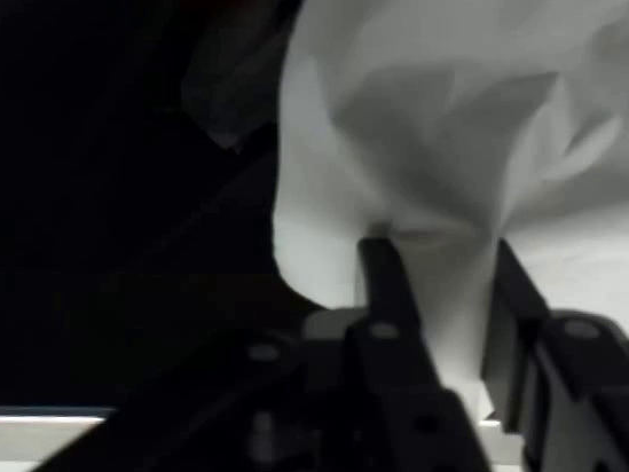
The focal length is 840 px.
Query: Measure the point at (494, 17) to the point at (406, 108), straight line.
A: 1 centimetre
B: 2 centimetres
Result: B
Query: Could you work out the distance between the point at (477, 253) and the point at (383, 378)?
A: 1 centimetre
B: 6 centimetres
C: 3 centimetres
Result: B
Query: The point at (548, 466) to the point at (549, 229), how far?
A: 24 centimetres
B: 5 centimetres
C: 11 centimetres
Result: B
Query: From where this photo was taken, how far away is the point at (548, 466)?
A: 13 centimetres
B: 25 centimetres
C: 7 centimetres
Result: A
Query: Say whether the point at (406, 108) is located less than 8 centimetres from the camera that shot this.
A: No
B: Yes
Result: A
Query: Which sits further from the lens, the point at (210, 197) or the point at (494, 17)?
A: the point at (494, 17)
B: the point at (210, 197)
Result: B
